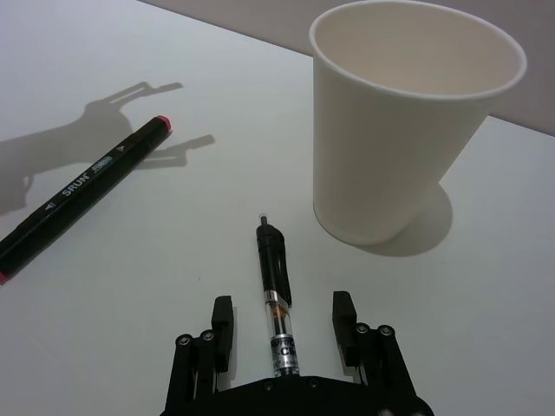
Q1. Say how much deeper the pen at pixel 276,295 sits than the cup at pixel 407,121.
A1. approx. 5.9 centimetres

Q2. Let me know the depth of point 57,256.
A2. approx. 20.4 centimetres

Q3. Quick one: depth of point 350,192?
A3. approx. 18.0 centimetres

